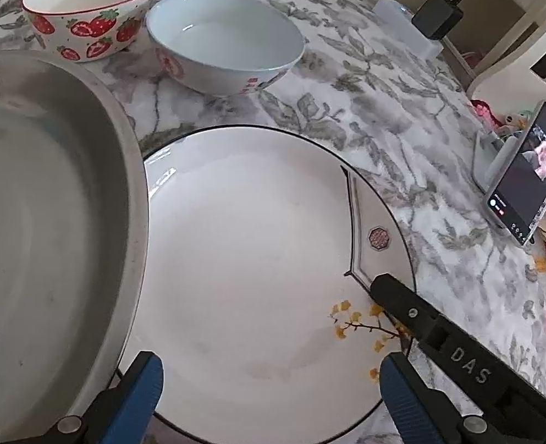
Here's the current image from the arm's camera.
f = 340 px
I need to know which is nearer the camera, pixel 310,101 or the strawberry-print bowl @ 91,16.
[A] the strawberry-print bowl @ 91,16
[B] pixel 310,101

[A] the strawberry-print bowl @ 91,16

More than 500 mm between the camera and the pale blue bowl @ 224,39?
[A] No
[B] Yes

[A] No

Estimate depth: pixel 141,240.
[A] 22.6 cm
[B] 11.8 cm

[B] 11.8 cm

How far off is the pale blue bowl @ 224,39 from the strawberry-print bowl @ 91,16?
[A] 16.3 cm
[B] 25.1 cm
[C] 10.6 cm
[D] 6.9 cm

[C] 10.6 cm

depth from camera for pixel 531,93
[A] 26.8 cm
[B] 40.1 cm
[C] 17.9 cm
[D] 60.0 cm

[B] 40.1 cm

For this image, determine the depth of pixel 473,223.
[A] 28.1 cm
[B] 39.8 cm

[A] 28.1 cm

